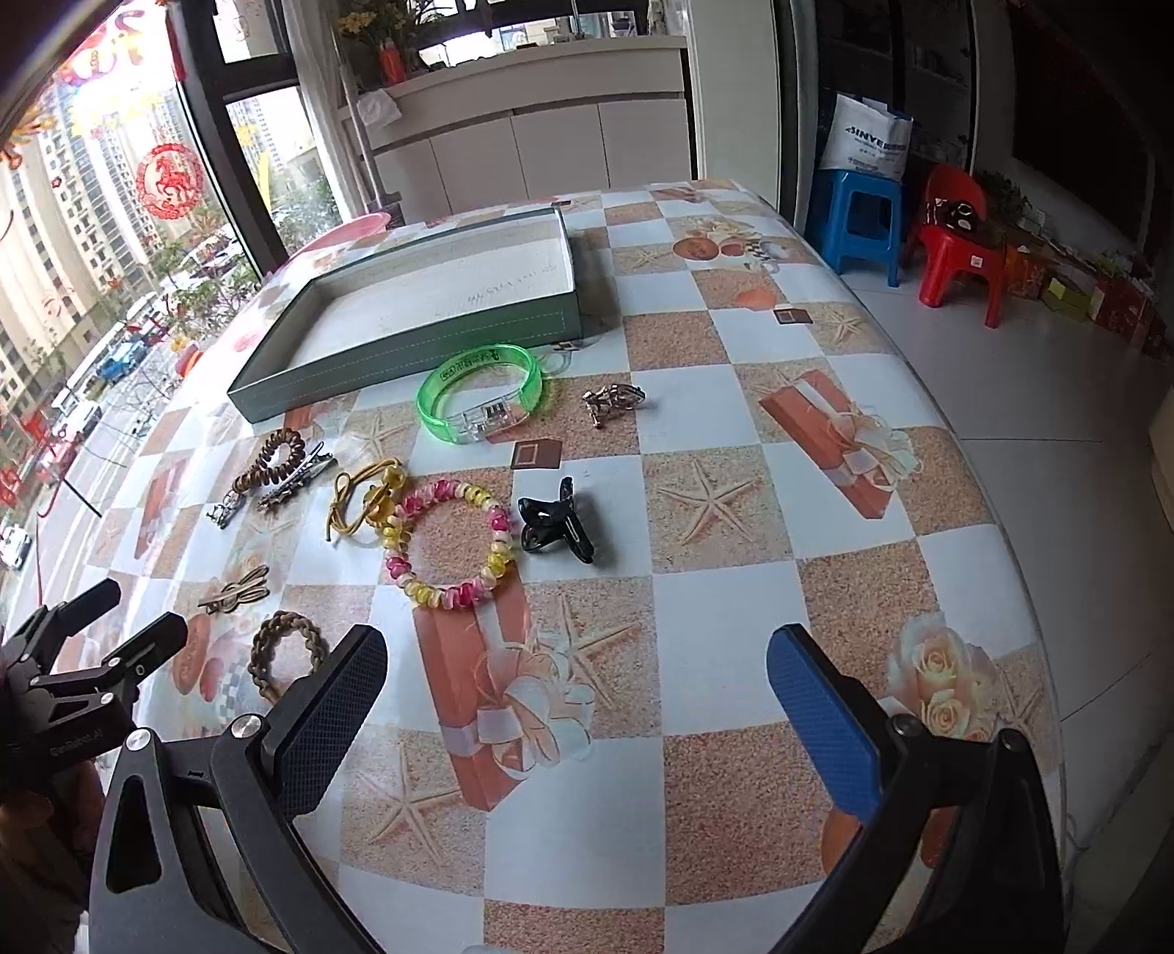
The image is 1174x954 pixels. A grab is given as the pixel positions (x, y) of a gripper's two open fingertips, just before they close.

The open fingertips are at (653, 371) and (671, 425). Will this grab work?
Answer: No

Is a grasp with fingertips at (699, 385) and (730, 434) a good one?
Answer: No

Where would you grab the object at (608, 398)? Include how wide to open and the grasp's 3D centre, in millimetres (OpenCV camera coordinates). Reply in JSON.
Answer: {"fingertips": [[558, 415], [672, 393]], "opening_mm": 63, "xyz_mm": [22, -52, 237]}

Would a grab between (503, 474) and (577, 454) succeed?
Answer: No

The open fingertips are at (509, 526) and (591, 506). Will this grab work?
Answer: Yes

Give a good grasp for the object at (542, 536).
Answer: [[500, 545], [605, 514]]

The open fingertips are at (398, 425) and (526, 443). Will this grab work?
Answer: No

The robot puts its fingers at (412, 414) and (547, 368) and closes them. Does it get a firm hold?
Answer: Yes

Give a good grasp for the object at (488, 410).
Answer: [[410, 421], [548, 365]]

